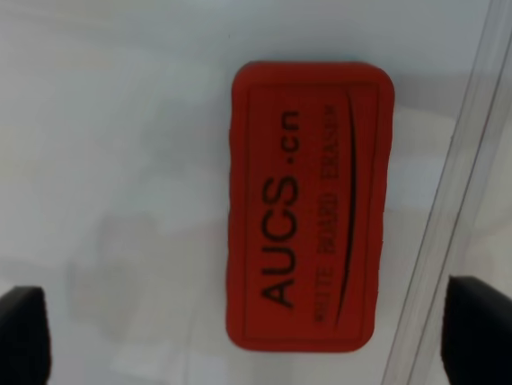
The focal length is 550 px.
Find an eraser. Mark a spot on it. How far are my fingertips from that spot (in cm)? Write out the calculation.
Where the fingertips would meet: at (241, 306), depth ≈ 12.0 cm
Eraser: at (311, 128), depth ≈ 19.9 cm
Forward = object depth − fingertip depth = 19.9 − 12.0 = 7.9 cm
Right of the fingertips ≈ 2.7 cm
Down from the fingertips ≈ -4.5 cm
Total distance = √(forward² + right² + down²) = √(7.9² + 2.7² + (-4.5)²) = 9.5 cm
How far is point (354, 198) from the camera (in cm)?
20.5
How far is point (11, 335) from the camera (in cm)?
10.2
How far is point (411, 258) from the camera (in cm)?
23.1
